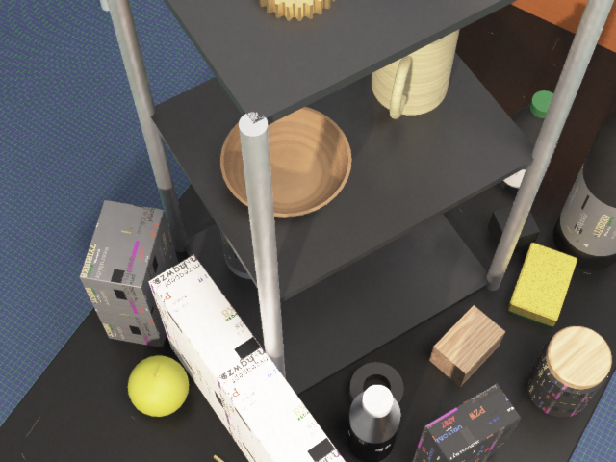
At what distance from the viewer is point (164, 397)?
1.10 m

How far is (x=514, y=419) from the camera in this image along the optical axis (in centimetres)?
96.7

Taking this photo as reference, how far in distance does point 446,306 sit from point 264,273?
0.44m

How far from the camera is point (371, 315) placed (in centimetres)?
119.9

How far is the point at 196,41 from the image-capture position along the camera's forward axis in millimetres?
667

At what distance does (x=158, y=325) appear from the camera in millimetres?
1144

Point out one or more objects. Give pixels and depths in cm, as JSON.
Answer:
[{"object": "block", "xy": [467, 346], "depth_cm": 114.0}, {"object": "bottle", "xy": [372, 424], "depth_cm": 101.2}]

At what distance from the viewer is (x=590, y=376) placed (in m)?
1.06

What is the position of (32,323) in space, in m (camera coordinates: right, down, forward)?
(-0.531, 0.179, 1.929)

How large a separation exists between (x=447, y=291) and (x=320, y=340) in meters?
0.17

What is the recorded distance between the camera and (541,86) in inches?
53.68

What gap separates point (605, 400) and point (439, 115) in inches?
41.61

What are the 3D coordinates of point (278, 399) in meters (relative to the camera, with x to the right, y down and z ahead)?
(-0.028, 0.162, 0.961)

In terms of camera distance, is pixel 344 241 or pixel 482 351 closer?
pixel 344 241

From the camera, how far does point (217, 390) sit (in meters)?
1.02

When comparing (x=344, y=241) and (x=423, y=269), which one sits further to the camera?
(x=423, y=269)

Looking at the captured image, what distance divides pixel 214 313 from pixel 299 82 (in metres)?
0.40

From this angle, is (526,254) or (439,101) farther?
(526,254)
